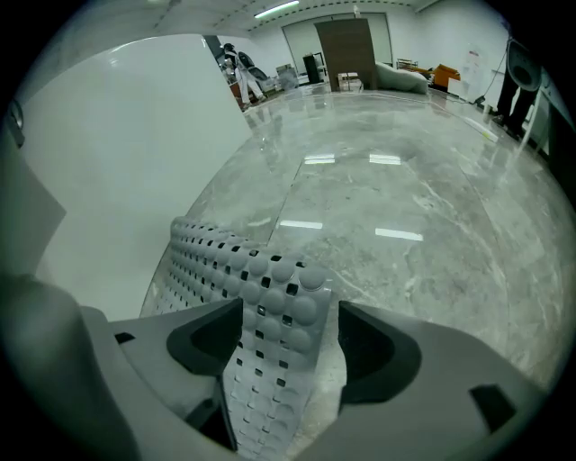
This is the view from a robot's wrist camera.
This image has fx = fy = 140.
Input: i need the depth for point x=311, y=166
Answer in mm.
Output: 295
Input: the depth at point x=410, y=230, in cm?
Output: 16.0
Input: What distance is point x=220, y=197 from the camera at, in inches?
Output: 13.4
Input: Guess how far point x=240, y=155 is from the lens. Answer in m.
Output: 0.467
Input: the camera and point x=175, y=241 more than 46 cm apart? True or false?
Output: false
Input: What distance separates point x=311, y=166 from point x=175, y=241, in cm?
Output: 34.1
